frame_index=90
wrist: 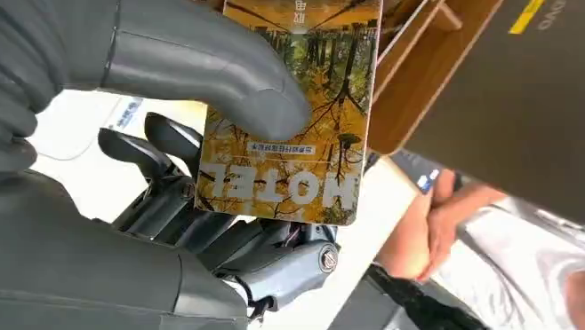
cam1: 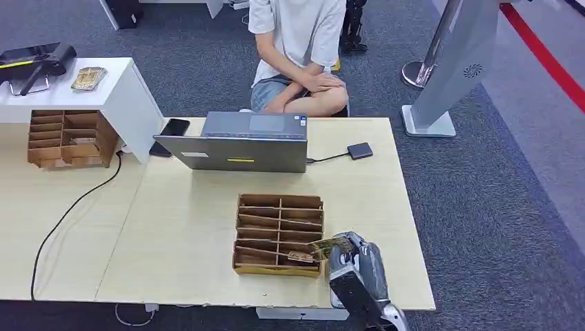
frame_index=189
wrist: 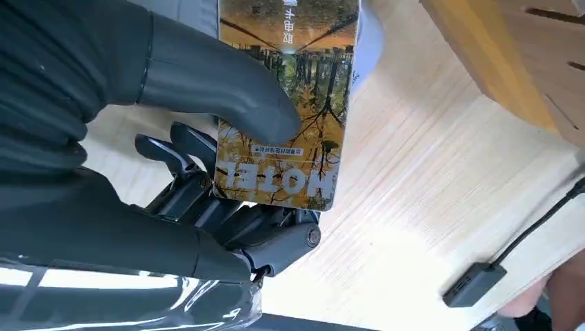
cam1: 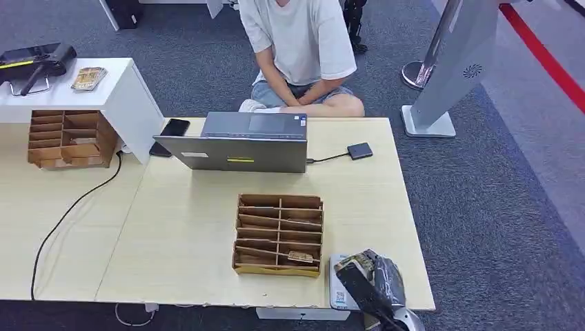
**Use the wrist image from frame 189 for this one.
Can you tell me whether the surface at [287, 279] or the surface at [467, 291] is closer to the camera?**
The surface at [287, 279].

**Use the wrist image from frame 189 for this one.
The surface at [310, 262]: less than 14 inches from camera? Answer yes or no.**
Yes.

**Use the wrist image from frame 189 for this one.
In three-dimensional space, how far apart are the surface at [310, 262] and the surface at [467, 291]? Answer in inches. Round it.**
10 inches.

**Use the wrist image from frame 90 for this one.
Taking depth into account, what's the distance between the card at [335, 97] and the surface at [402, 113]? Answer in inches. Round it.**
6 inches.

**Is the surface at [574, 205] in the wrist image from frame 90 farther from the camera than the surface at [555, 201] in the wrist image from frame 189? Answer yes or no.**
No.

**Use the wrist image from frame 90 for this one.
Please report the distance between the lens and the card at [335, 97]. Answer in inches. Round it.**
5 inches.

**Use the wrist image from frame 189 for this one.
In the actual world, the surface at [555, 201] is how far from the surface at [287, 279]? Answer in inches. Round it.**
12 inches.

